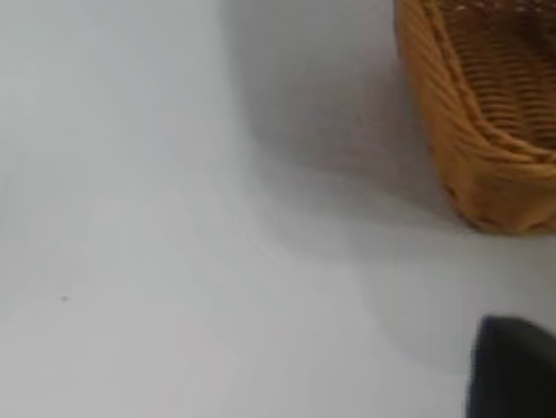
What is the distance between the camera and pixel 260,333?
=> Depth: 43.2 centimetres.
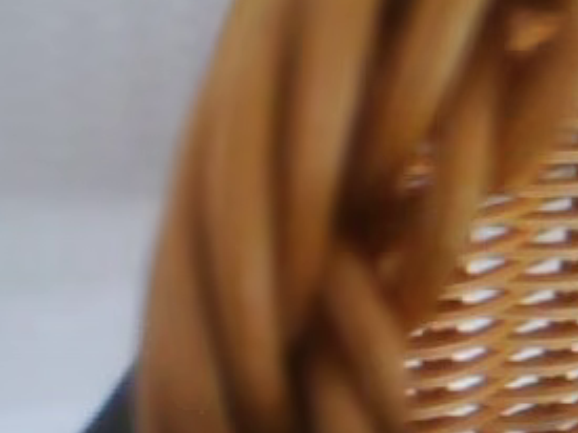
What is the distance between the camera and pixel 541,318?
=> Depth: 18.3 centimetres.
